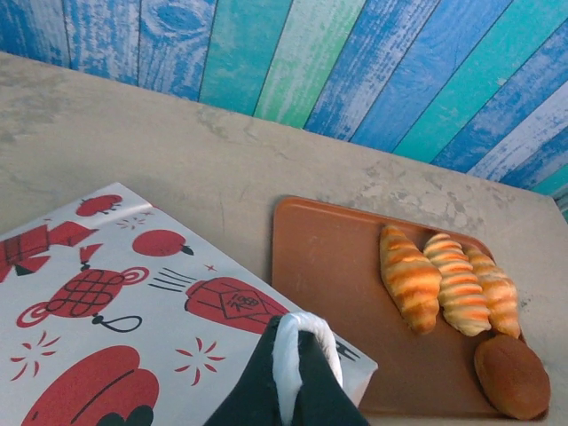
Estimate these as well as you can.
Depth estimate for the surface at [504, 355], please. Measure in cm.
Answer:
42.4 cm
Which is nearest the camera out of the surface at [160, 185] and the surface at [235, 374]?
Answer:
The surface at [235, 374]
Could you figure out which of the surface at [46, 271] and the surface at [501, 323] is farther away?
Answer:
The surface at [501, 323]
Is the distance from the camera to the surface at [374, 50] smaller than the distance from the camera to the surface at [375, 343]? (yes/no)
Answer:
No
I need the actual distance from the surface at [160, 185] to the surface at [501, 323], not the on-screen one. Measure in cm.
Answer:
49.5 cm
